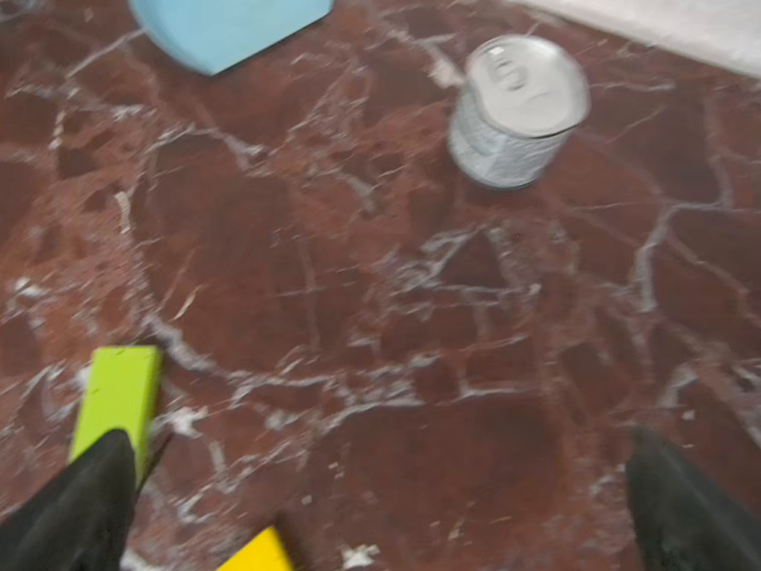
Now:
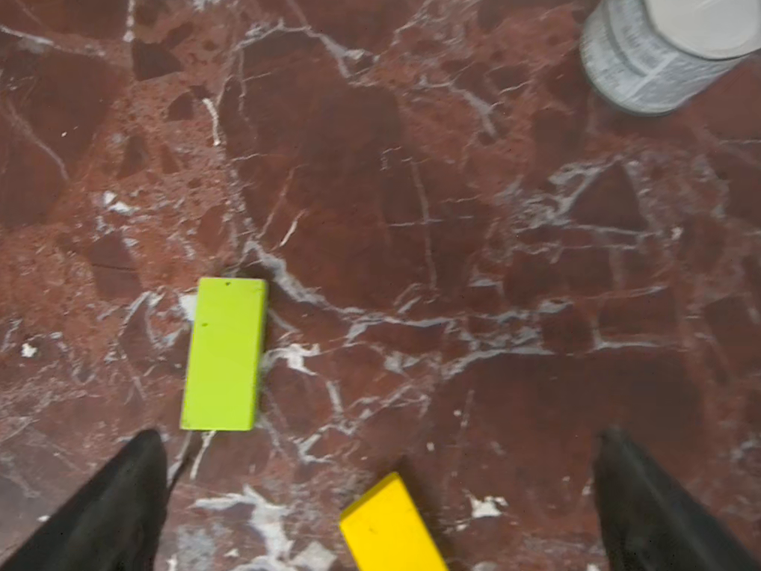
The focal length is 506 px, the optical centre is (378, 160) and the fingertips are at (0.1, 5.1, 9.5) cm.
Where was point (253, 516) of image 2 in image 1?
out of view
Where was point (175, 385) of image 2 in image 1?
[65, 453]
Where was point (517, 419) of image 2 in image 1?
[390, 468]
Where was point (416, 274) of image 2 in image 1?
[300, 337]
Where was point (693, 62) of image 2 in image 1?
[519, 141]
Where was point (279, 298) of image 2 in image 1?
[172, 366]
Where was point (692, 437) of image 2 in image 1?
[553, 476]
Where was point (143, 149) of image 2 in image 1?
[57, 239]
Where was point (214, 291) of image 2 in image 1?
[107, 360]
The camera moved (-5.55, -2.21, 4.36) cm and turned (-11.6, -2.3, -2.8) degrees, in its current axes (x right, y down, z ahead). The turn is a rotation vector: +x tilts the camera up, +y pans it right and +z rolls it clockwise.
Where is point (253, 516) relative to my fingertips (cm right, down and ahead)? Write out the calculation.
In image 1: out of view, so can't triangulate
Depth by eye ≈ 21.9 cm
Right of the camera ≈ -5.4 cm
Down from the camera ≈ 14.4 cm
From the fingertips = (right, down, depth) − fingertips = (-5.4, 14.4, 21.9) − (0.1, 5.1, 9.5) = (-5.5, 9.3, 12.4) cm
Is that point where the fingertips would close? no
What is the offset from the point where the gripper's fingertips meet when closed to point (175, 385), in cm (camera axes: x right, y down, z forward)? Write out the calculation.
In image 1: (65, 453)
Lens distortion: small
Without the rotation = (65, 453) rotated by (11.6, 2.3, 2.8) degrees = (107, 311)
Disparity in y = 311 − 385 = -74 px
Pixels from centre = 311 − 160 = 151 px
Depth = (focal length × move down − pixels from centre × move ahead) / disparity = (506 × (-2.21) − 151 × 4.36) / (-74) = (-1118.26 − 658.36) / (-74) = -1776.62 / (-74) = 24.0 cm
Right of the camera ≈ -9.7 cm
Down from the camera ≈ 10.0 cm
From the fingertips = (right, down, depth) − fingertips = (-9.7, 10.0, 24.0) − (0.1, 5.1, 9.5) = (-9.8, 4.9, 14.5) cm
Is that point where the fingertips would close? no
